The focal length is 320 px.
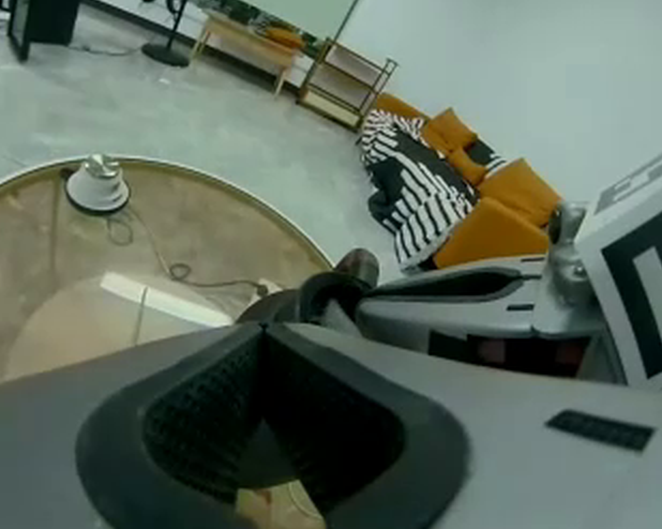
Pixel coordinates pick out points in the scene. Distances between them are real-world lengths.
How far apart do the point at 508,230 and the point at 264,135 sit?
1.415 metres

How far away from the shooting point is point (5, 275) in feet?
0.914

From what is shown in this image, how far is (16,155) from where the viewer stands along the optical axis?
0.705m

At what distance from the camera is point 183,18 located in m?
2.083

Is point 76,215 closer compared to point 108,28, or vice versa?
point 76,215

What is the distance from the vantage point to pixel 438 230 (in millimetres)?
1516

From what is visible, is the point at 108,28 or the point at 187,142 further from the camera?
the point at 108,28

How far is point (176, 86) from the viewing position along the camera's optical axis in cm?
162.4

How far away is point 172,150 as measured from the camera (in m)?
1.218

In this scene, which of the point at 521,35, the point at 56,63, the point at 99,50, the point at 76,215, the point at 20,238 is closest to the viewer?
the point at 20,238

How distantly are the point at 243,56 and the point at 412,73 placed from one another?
5.654 feet

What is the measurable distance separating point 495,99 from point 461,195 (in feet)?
3.695

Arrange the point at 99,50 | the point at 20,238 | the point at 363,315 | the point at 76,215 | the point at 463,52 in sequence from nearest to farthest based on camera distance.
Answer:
the point at 363,315 → the point at 20,238 → the point at 76,215 → the point at 99,50 → the point at 463,52

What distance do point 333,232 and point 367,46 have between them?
2.244m

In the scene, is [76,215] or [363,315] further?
[76,215]

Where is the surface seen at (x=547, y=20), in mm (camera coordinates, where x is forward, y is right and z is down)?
(1767, 1696, -1593)

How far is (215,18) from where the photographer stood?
6.166 feet

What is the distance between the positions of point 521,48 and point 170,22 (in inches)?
117.87

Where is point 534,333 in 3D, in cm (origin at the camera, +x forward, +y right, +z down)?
(13.2, 8.3, 3.1)

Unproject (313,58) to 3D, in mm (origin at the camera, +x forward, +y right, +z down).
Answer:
(2730, -99, -1988)

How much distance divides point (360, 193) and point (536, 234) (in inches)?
39.31

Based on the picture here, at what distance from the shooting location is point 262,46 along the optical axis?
2094 mm

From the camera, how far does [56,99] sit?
949 millimetres
